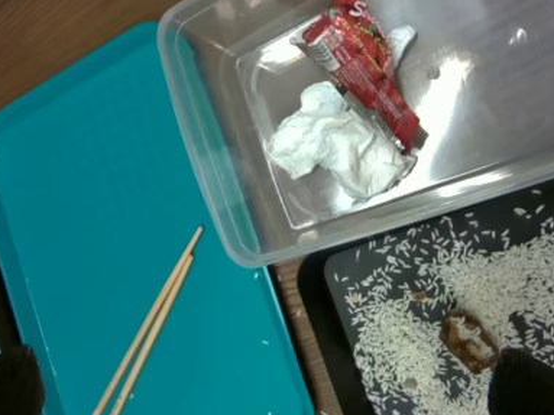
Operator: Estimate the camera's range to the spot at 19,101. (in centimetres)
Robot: Depth: 49 centimetres.
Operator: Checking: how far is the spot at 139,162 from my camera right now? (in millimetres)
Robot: That's 449 millimetres.
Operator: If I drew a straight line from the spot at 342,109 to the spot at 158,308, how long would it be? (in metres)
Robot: Around 0.26 metres, point to point.
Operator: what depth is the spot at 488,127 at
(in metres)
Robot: Maybe 0.34 metres.
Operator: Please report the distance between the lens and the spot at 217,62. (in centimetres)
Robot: The camera is 39 centimetres from the spot at 217,62.
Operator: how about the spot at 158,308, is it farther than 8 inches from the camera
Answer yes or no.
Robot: yes
